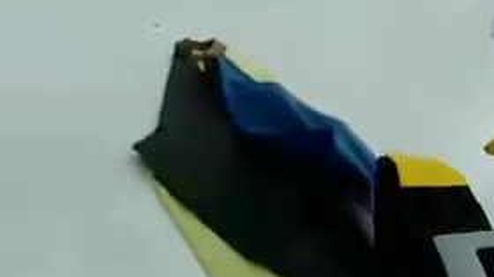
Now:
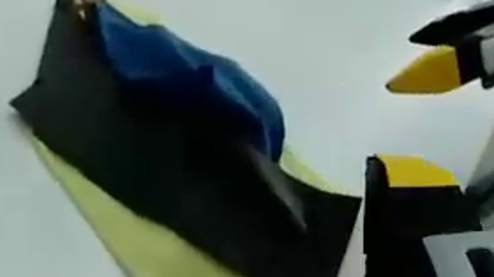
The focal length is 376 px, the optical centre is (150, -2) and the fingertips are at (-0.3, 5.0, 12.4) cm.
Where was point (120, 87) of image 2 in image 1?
[240, 141]
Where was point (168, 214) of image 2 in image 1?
[276, 261]
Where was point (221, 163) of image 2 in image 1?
[332, 220]
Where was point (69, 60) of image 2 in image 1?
[189, 111]
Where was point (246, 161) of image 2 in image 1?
[354, 218]
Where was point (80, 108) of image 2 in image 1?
[200, 159]
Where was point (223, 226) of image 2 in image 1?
[325, 276]
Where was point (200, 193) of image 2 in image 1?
[309, 245]
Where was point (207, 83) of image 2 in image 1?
[327, 146]
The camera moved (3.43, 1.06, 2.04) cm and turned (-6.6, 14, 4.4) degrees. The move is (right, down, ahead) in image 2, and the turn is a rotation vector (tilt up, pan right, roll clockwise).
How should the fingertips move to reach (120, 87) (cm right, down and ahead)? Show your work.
Same point in image 1: (240, 141)
Lens distortion: too large to triangulate
Depth: about 32.4 cm
Right of the camera: about -2.6 cm
Down from the camera: about 7.9 cm
From the fingertips = (right, down, depth) - fingertips = (-2.6, 7.9, 32.4) - (-0.3, 5.0, 12.4) = (-2.3, 2.9, 20.0) cm
Would closing now pinch that exact spot? no
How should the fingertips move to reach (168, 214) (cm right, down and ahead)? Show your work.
Same point in image 1: (276, 261)
Lens distortion: too large to triangulate
Depth: about 21.4 cm
Right of the camera: about 1.2 cm
Down from the camera: about 14.0 cm
From the fingertips = (right, down, depth) - fingertips = (1.2, 14.0, 21.4) - (-0.3, 5.0, 12.4) = (1.5, 9.0, 9.0) cm
Would closing now pinch that exact spot? no
